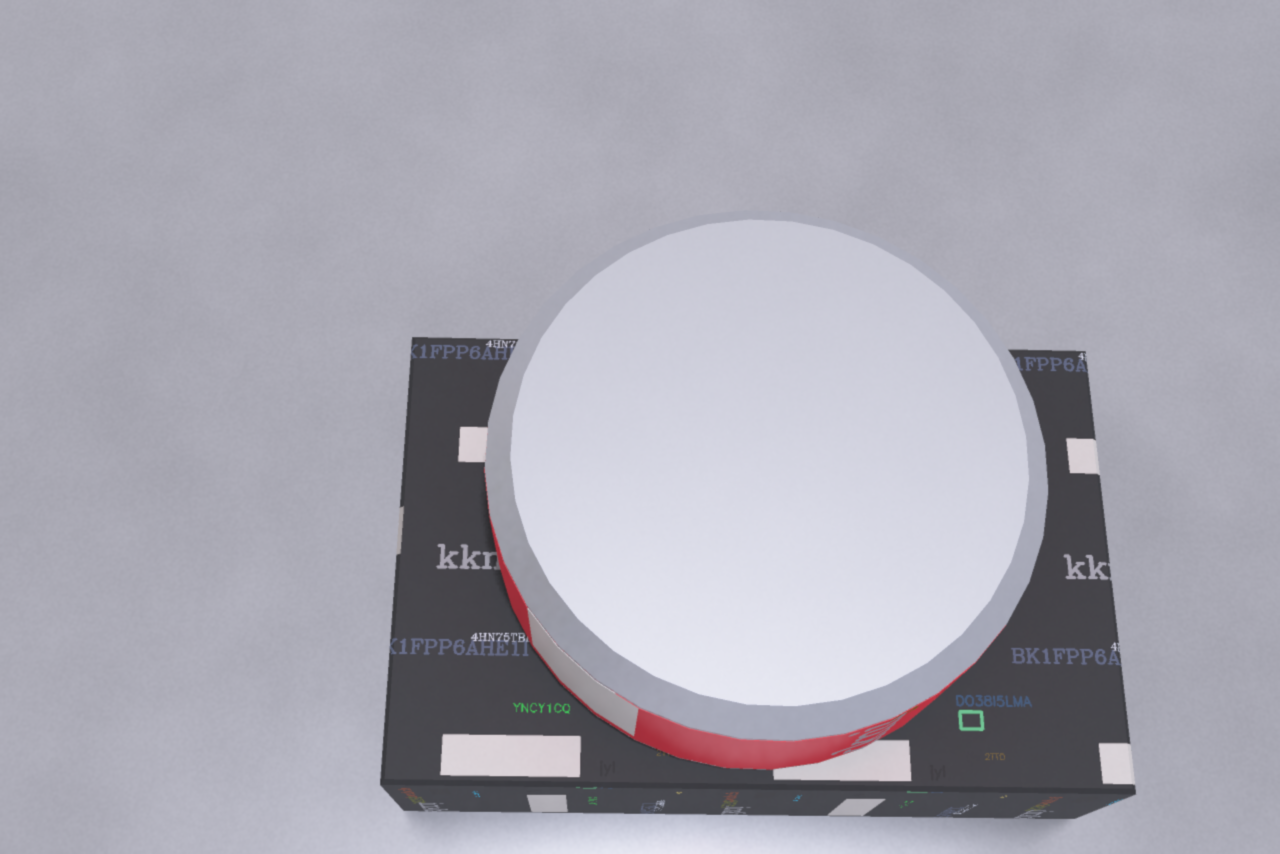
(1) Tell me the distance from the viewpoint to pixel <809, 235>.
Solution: 0.232 m.
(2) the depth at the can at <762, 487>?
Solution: 0.216 m.
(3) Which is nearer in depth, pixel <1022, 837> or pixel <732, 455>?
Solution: Pixel <732, 455>.
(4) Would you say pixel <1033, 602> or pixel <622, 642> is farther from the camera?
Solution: Pixel <1033, 602>.
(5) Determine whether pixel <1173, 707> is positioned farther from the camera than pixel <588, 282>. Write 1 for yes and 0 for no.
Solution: 1
